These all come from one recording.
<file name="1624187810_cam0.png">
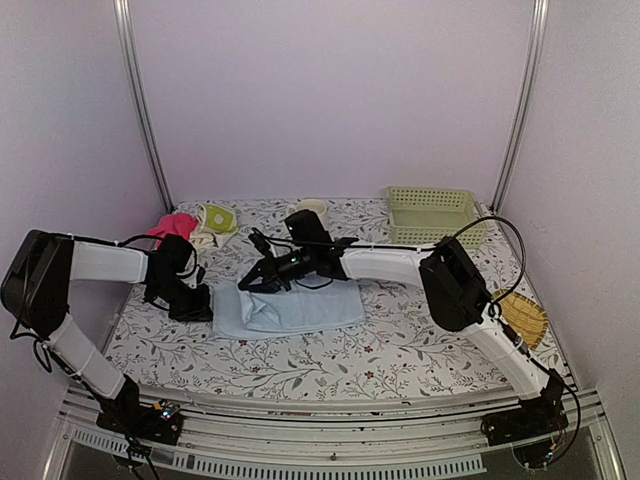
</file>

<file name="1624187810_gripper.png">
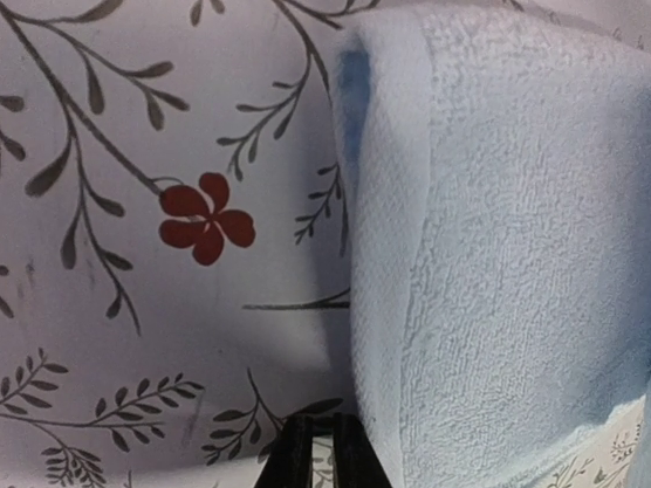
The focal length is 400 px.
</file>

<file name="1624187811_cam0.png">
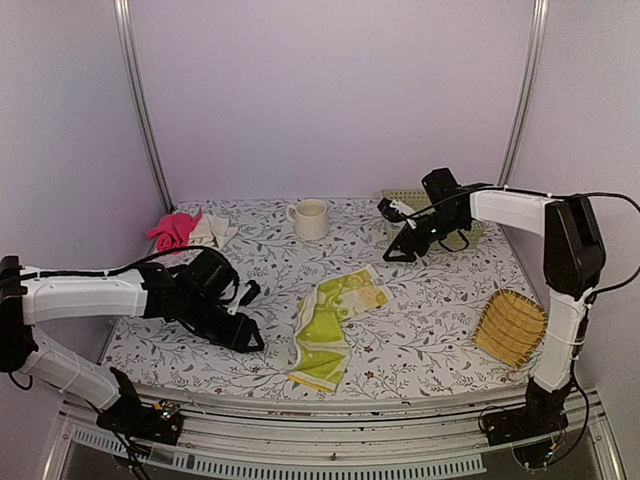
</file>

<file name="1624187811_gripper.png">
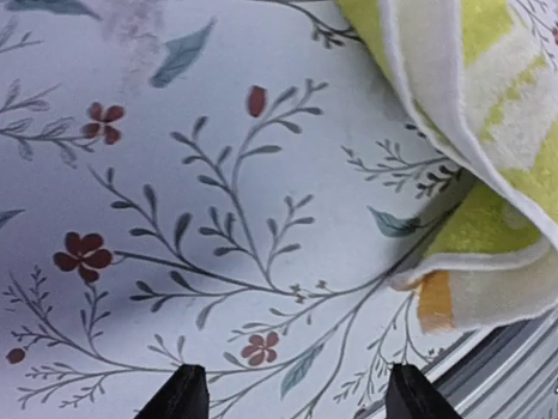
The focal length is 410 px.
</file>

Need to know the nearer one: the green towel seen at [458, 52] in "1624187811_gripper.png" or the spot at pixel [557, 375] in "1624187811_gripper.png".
The green towel seen at [458, 52] in "1624187811_gripper.png".

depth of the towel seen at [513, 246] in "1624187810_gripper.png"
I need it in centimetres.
9.5cm.

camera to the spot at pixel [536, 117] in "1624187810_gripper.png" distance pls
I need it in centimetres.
8.6cm.

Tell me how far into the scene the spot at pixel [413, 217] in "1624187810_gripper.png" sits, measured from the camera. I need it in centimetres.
8.5cm.

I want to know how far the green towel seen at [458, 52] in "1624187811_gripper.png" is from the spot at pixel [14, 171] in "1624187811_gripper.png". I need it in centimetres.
15.0cm.

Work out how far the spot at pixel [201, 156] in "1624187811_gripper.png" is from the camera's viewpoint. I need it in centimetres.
13.9cm.

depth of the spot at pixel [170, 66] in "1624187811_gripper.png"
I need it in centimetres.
13.0cm.

